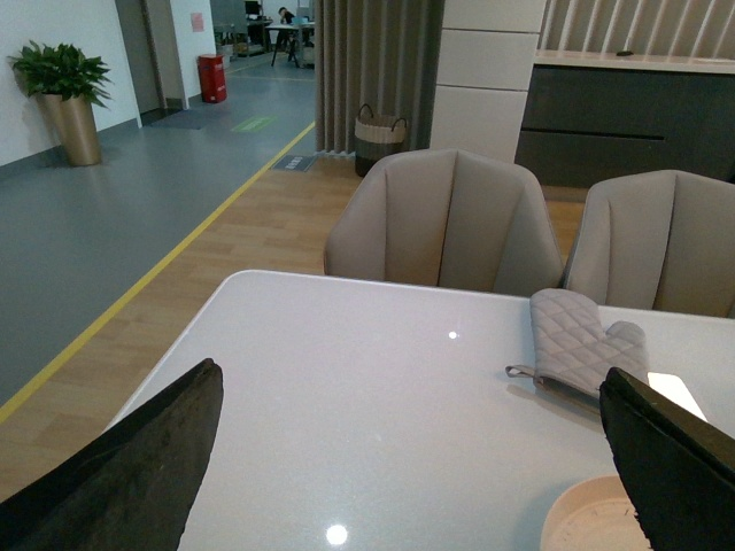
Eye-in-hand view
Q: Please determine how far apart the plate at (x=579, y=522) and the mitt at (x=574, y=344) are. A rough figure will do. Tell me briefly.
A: Roughly 11 inches.
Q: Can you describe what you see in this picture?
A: A glossy white table with a quilted grey oven mitt and a round, pale peach dish on it stands in front of two beige chairs, with a woven basket, cabinets, a potted plant and an office-like area beyond.
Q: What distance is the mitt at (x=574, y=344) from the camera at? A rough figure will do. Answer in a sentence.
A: It's about 25 inches away.
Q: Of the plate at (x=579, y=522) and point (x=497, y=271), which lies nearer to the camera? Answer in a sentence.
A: The plate at (x=579, y=522) sits closer.
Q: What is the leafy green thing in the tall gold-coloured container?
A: It is a potted plant.
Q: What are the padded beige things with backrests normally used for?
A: Sitting on
